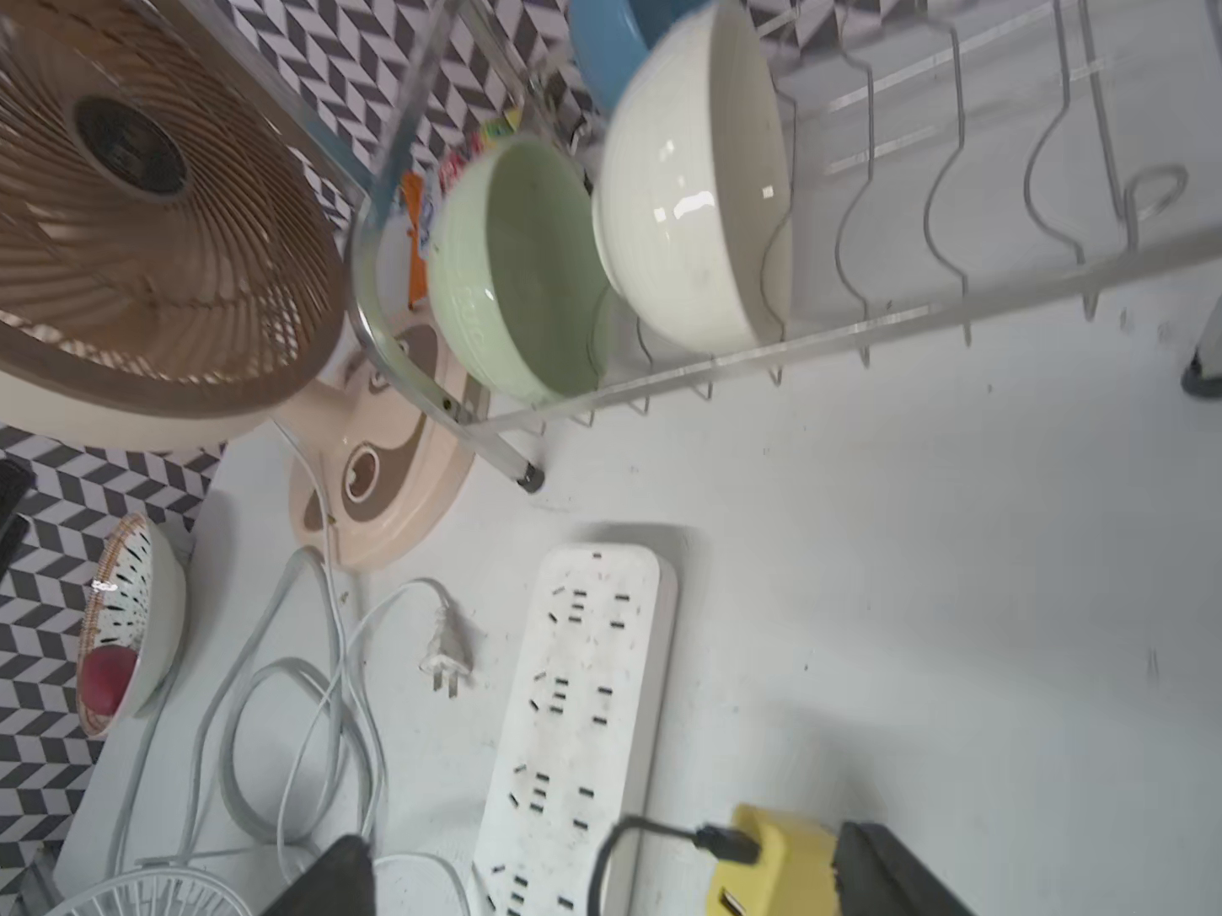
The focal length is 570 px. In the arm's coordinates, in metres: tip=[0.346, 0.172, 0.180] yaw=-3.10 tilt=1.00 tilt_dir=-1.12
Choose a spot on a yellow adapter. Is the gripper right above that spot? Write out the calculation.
Yellow adapter: pixel (778, 884)
Where the gripper would land: (748, 821)
Error right in the picture ~ 0.008 m
Error up in the picture ~ -0.016 m
Picture right, in the arm's axes = (cos(yaw), sin(yaw)) = (cos(-3.10), sin(-3.10)) = (-0.999, -0.042)
Picture up, in the arm's axes = (-sin(yaw), cos(yaw)) = (0.042, -0.999)
Move = error right * picture right + error up * picture up = 0.008 * (-0.999, -0.042) + (-0.016) * (0.042, -0.999) = (-0.009, 0.016) m
New position = tip + move = (0.346, 0.172) + (-0.009, 0.016) = (0.337, 0.188) m
Distance to move = sqrt((-0.009)**2 + 0.016**2) = 0.018 m
Lined up (within 0.02 m)? 0.018 < 0.02, so yes
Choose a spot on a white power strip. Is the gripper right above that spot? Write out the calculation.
White power strip: pixel (589, 701)
Where the gripper would land: (748, 821)
Error right in the picture ~ -0.070 m
Error up in the picture ~ 0.043 m
Picture right, in the arm's axes = (cos(yaw), sin(yaw)) = (cos(-3.10), sin(-3.10)) = (-0.999, -0.042)
Picture up, in the arm's axes = (-sin(yaw), cos(yaw)) = (0.042, -0.999)
Move = error right * picture right + error up * picture up = -0.070 * (-0.999, -0.042) + 0.043 * (0.042, -0.999) = (0.072, -0.040) m
New position = tip + move = (0.346, 0.172) + (0.072, -0.040) = (0.418, 0.132) m
Distance to move = sqrt(0.072**2 + (-0.040)**2) = 0.082 m
Lined up (within 0.02 m)? 0.082 >= 0.02, so no
